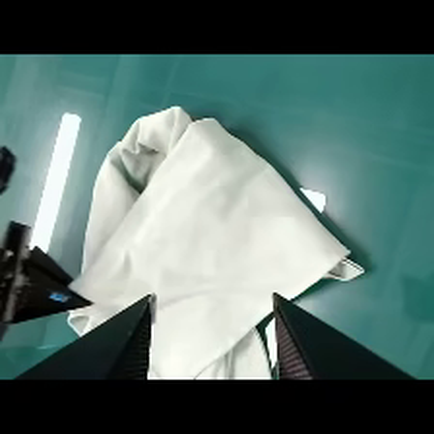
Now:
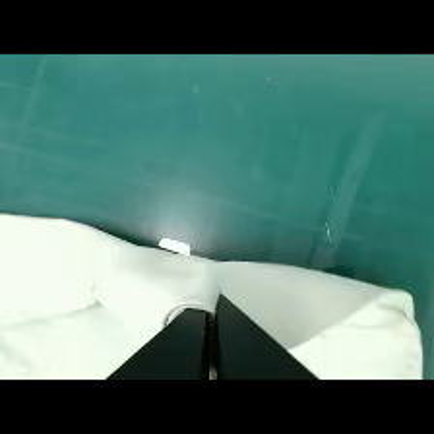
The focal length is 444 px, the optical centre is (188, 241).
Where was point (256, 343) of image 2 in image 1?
on the gripper
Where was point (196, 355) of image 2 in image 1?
on the gripper
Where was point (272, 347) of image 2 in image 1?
on the gripper
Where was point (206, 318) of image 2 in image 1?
on the gripper
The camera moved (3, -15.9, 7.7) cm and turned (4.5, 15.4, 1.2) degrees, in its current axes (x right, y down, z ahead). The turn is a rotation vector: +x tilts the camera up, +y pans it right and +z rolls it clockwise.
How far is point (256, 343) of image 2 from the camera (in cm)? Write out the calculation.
Match in image 1: it moves with the camera, so can't triangulate
Depth ≈ 12.1 cm
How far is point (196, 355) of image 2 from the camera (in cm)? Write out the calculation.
Match in image 1: it moves with the camera, so can't triangulate
Depth ≈ 11.5 cm
